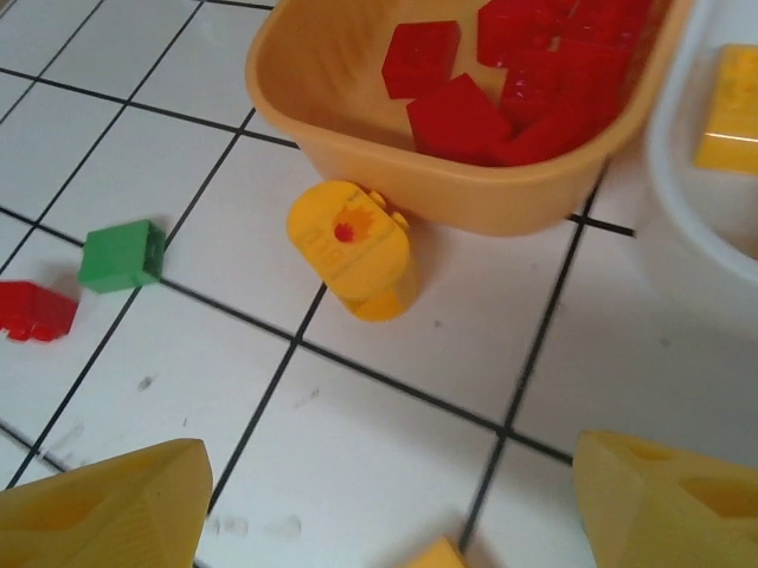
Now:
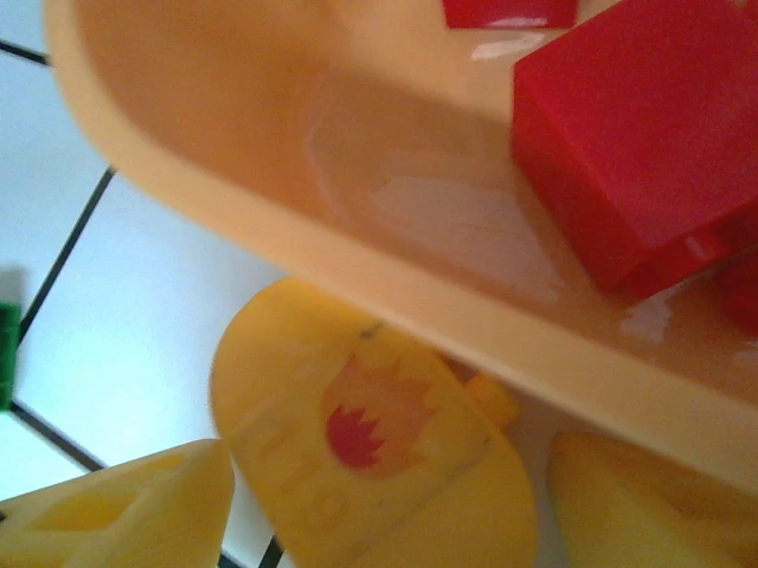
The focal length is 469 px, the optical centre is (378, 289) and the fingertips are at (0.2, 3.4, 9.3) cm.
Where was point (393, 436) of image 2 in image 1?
[359, 230]
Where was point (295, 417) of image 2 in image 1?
[322, 228]
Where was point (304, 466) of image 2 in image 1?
[326, 244]
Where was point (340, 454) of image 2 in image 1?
[339, 238]
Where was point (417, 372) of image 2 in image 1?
[368, 209]
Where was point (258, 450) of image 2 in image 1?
[307, 241]
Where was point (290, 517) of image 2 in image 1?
[319, 261]
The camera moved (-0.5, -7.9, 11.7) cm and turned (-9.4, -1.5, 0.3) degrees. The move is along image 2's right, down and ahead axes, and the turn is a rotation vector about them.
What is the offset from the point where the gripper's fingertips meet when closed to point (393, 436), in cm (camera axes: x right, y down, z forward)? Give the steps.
Match in image 1: (359, 230)
Lens distortion: small
With the camera's turn undone = (359, 230) rotated by (9.4, 1.5, -0.3) degrees = (370, 150)
Parallax in y = 150 - 436 = -286 px
Pixels from centre = 150 - 289 = -139 px
Depth = (focal length * move down - pixels from centre * move ahead) / parallax = (469 * (-7.9) - (-139) * 11.7) / (-286) = (-3705.1 - (-1626.3)) / (-286) = -2078.8 / (-286) = 7.3 cm
Right of the camera = (x - centre x) * depth / focal length = (393 - 378) * 7.3 / 469 = 0.2 cm
Down from the camera = (y - centre y) * depth / focal length = (436 - 289) * 7.3 / 469 = 2.3 cm
Offset = (right, down, depth) - fingertips = (0.2, 2.3, 7.3) - (0.2, 3.4, 9.3) = (0.0, -1.1, -2.0) cm
Is that point where the fingertips would close? no
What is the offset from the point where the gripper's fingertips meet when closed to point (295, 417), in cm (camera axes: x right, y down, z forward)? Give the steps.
Match in image 1: (322, 228)
Lens distortion: small
With the camera's turn undone = (322, 228) rotated by (9.4, 1.5, -0.3) degrees = (332, 148)
Parallax in y = 148 - 417 = -269 px
Pixels from centre = 148 - 289 = -141 px
Depth = (focal length * move down - pixels from centre * move ahead) / parallax = (469 * (-7.9) - (-141) * 11.7) / (-269) = (-3705.1 - (-1649.7)) / (-269) = -2055.4 / (-269) = 7.6 cm
Right of the camera = (x - centre x) * depth / focal length = (295 - 378) * 7.6 / 469 = -1.3 cm
Down from the camera = (y - centre y) * depth / focal length = (417 - 289) * 7.6 / 469 = 2.1 cm
Offset = (right, down, depth) - fingertips = (-1.3, 2.1, 7.6) - (0.2, 3.4, 9.3) = (-1.5, -1.3, -1.7) cm
Is that point where the fingertips would close? no
